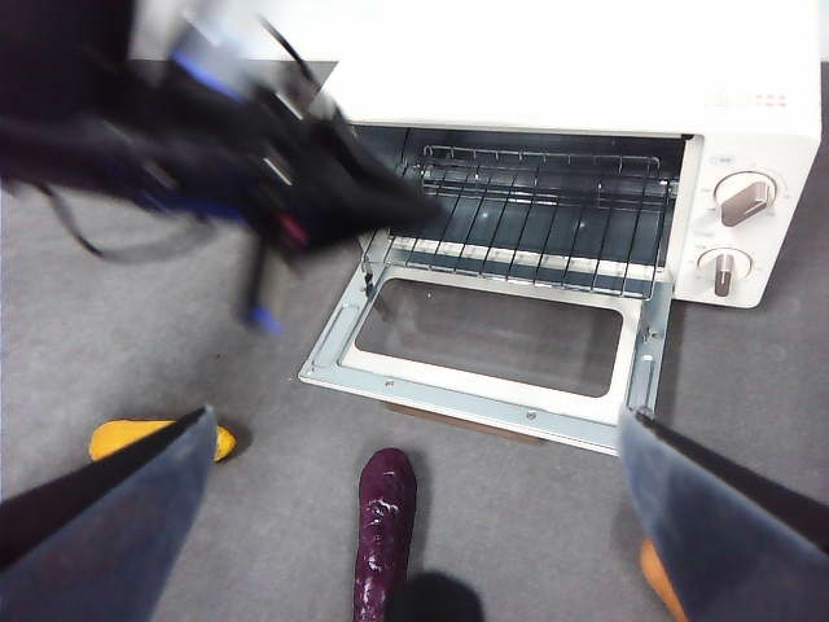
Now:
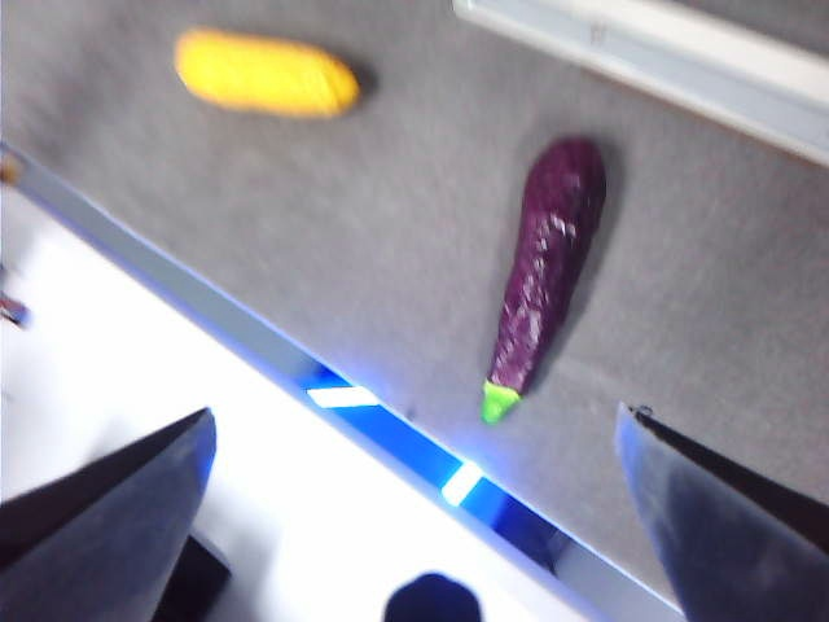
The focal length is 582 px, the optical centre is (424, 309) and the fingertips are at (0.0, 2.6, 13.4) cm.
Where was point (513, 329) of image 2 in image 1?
[365, 598]
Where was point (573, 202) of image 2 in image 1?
[392, 489]
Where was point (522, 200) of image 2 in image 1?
[359, 497]
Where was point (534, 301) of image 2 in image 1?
[376, 569]
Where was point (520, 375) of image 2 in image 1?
out of view
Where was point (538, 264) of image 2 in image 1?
[375, 540]
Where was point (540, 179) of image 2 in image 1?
[368, 477]
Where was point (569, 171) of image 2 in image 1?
[387, 469]
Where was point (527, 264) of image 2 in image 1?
[368, 542]
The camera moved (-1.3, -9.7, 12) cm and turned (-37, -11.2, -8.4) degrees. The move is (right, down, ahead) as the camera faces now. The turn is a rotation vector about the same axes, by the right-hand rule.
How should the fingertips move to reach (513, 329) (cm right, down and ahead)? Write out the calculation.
Same point in image 1: (365, 598)
Lens distortion: small
Corrected for the turn = (365, 598) rotated by (37, 11.2, 8.4) degrees = (472, 198)
Disparity in y = 198 − 329 = -131 px
Pixels from centre = 198 − 309 = -111 px
Depth = (focal length × move down − pixels from centre × move ahead) / disparity = (582 × (-9.7) − (-111) × 12) / (-131) = (-5645.4 − (-1332)) / (-131) = -4313.4 / (-131) = 32.9 cm
Right of the camera = (x − centre x) × depth / focal length = (513 − 424) × 32.9 / 582 = 5.0 cm
Down from the camera = (y − centre y) × depth / focal length = (329 − 309) × 32.9 / 582 = 1.1 cm
From the fingertips = (right, down, depth) − fingertips = (5.0, 1.1, 32.9) − (0.0, 2.6, 13.4) = (5.0, -1.5, 19.5) cm
Between the fingers? no
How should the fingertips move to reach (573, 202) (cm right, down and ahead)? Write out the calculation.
Same point in image 1: (392, 489)
Lens distortion: small
Corrected for the turn = (392, 489) rotated by (37, 11.2, 8.4) degrees = (513, 101)
Disparity in y = 101 − 202 = -101 px
Pixels from centre = 101 − 309 = -208 px
Depth = (focal length × move down − pixels from centre × move ahead) / disparity = (582 × (-9.7) − (-208) × 12) / (-101) = (-5645.4 − (-2496)) / (-101) = -3149.4 / (-101) = 31.2 cm
Right of the camera = (x − centre x) × depth / focal length = (573 − 424) × 31.2 / 582 = 8.0 cm
Down from the camera = (y − centre y) × depth / focal length = (202 − 309) × 31.2 / 582 = -5.7 cm
From the fingertips = (right, down, depth) − fingertips = (8.0, -5.7, 31.2) − (0.0, 2.6, 13.4) = (8.0, -8.3, 17.8) cm
Between the fingers? no
